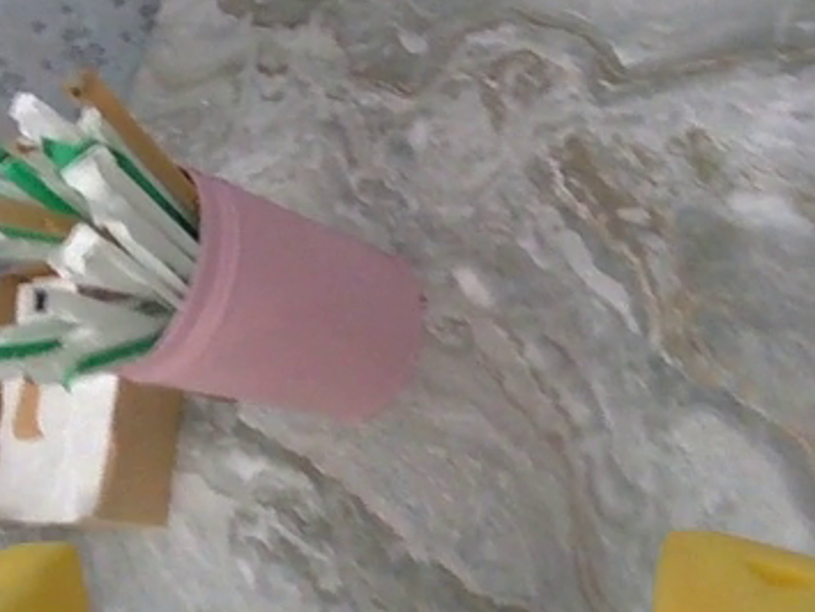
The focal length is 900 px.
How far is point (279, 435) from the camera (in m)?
0.559
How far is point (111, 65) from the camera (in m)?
0.872
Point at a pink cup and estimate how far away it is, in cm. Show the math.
Position in the image: (298, 318)
Edge pixels: (256, 400), (319, 225)
Size in pixels = √((319 − 256)² + (400 − 225)²) = 186 px
True size ≈ 9.6 cm
Depth = focal length × true size ÷ size in pixels = 900 × 9.6 ÷ 186 = 46.5 cm
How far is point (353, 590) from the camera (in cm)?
48.5
